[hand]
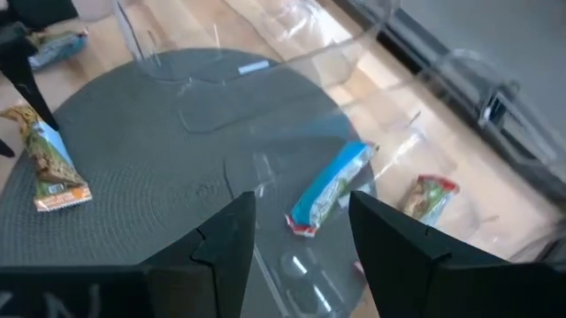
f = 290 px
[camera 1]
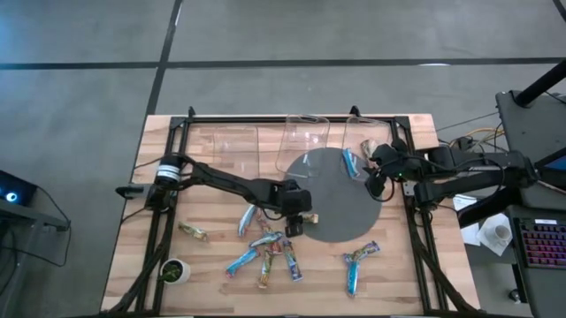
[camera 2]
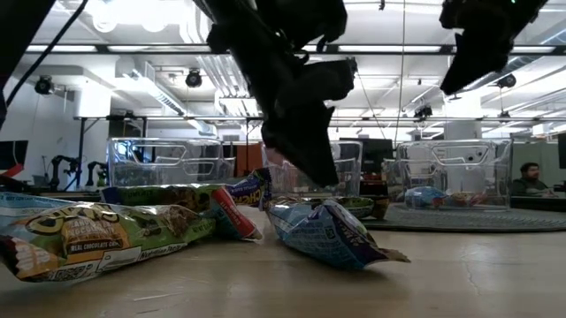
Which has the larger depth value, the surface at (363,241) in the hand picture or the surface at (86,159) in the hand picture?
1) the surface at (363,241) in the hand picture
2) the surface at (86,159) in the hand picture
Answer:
2
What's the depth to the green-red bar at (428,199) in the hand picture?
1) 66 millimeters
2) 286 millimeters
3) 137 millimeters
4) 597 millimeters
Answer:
2
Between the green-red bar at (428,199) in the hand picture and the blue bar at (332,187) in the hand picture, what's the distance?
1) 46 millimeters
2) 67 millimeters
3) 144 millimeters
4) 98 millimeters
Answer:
4
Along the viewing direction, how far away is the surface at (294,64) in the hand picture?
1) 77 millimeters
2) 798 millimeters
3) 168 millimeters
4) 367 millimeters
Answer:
4
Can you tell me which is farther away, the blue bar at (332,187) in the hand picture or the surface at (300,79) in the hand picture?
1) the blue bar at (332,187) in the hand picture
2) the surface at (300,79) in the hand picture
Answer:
2
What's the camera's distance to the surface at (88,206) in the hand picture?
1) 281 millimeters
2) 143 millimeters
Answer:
1
